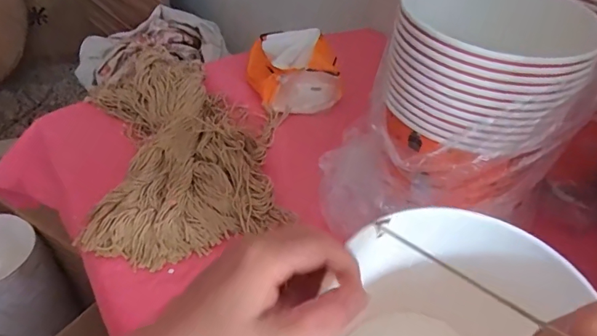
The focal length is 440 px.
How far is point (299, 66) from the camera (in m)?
0.60
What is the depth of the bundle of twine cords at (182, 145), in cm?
53.2
